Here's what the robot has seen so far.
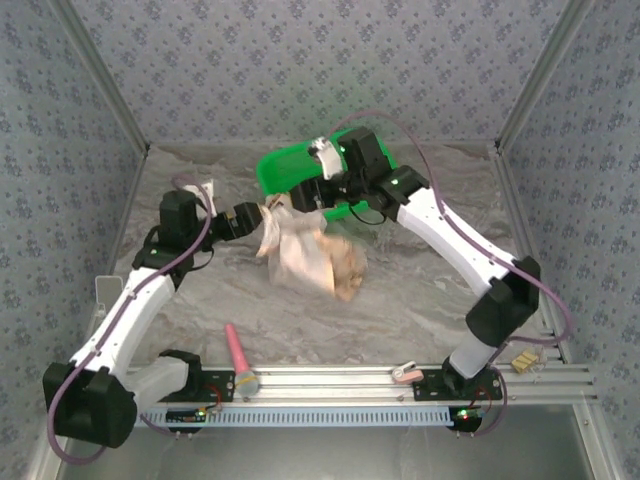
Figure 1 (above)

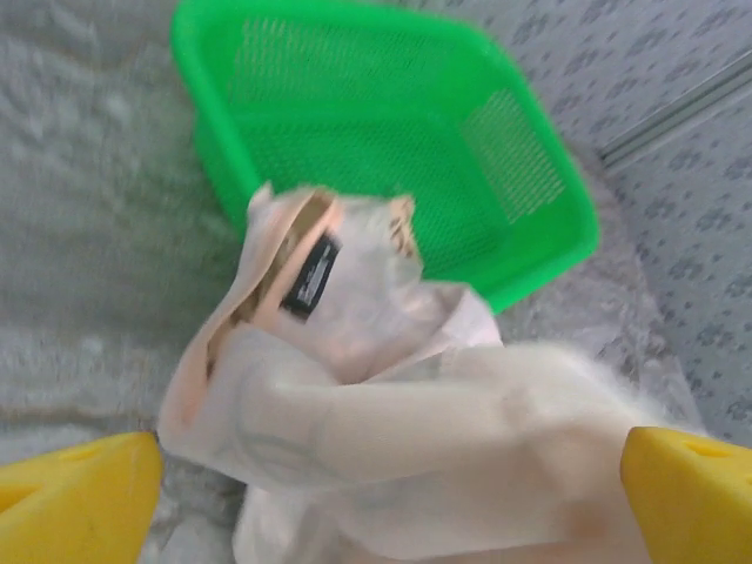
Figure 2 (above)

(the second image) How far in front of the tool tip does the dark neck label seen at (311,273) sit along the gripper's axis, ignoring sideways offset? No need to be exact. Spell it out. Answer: one hundred forty-four millimetres
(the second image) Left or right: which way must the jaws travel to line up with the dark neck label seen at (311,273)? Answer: left
